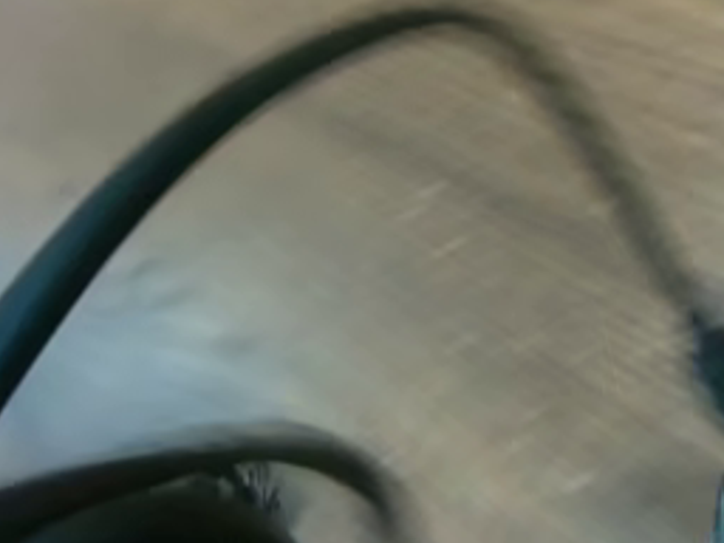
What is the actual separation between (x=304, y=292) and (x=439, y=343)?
6.7cm

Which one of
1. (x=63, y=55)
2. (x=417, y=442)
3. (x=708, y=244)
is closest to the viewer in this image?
(x=708, y=244)

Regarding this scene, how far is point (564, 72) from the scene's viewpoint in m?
0.245

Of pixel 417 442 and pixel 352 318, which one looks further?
pixel 352 318

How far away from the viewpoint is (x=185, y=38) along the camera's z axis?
15.86 inches

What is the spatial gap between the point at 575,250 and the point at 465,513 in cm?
7.9

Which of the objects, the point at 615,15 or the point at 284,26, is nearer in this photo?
the point at 615,15

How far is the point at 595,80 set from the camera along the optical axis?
23.7 cm

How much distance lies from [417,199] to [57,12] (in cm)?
30.7

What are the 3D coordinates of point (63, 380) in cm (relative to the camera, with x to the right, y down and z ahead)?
(-13.1, 4.7, 44.5)

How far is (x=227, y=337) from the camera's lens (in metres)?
0.352

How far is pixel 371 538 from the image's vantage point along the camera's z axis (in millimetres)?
285

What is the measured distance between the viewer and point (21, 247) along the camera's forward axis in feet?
1.639

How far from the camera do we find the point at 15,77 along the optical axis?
1.763 feet

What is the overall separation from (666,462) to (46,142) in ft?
1.254

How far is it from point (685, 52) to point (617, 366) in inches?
3.16

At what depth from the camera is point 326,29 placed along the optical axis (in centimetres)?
32.8

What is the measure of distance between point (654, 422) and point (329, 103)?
164 mm

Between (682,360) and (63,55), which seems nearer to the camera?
(682,360)

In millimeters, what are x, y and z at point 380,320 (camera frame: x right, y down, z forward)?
(7, 15, 291)

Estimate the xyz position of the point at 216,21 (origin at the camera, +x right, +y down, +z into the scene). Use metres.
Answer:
(-0.059, -0.104, 0.385)

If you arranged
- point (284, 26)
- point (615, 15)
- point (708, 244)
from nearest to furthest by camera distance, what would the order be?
point (708, 244), point (615, 15), point (284, 26)

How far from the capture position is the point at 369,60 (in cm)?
30.9
